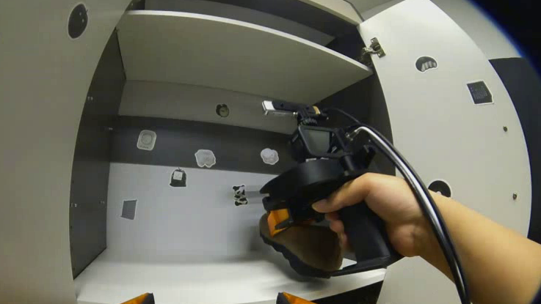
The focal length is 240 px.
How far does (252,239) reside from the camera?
0.500 metres

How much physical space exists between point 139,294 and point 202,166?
0.327m

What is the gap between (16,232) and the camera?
6.5 centimetres

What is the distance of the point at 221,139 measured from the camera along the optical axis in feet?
1.670

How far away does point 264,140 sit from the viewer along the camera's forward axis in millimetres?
557

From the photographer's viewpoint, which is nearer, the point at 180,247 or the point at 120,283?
the point at 120,283

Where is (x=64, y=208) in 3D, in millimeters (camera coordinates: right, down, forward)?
(-176, 48, 139)

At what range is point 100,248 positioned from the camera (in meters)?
0.309

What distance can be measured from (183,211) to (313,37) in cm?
59.7

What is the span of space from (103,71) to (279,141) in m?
0.417

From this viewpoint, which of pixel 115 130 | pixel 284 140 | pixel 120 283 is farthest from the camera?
pixel 284 140

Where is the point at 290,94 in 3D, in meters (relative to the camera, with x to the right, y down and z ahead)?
(0.056, -0.168, 0.586)

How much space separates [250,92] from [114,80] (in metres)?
0.322

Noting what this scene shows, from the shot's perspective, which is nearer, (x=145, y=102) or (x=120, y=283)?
(x=120, y=283)

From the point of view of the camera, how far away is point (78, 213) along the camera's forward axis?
21.5 cm

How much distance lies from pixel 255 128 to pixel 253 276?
0.372 metres

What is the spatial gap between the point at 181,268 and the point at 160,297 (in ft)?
0.413

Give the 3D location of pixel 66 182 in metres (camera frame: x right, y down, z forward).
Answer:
(-0.177, 0.021, 0.148)

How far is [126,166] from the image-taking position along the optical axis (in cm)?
40.5

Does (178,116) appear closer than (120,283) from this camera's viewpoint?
No

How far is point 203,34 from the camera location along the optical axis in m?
0.357

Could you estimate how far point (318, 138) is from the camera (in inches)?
11.15

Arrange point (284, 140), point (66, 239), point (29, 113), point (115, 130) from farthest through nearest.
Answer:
point (284, 140)
point (115, 130)
point (66, 239)
point (29, 113)
